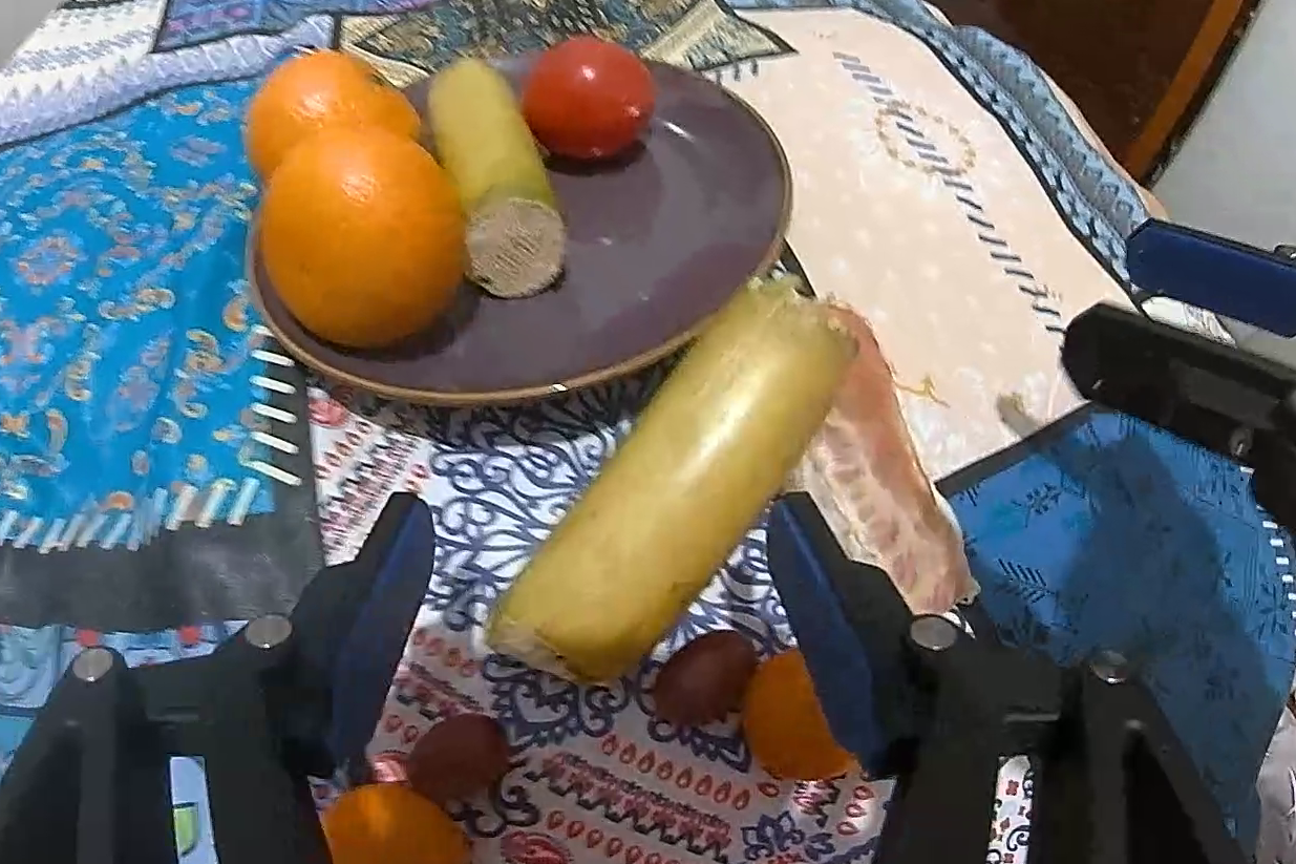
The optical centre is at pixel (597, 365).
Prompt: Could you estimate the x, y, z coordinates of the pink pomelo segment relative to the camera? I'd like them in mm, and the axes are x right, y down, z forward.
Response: [72, 37, 155]

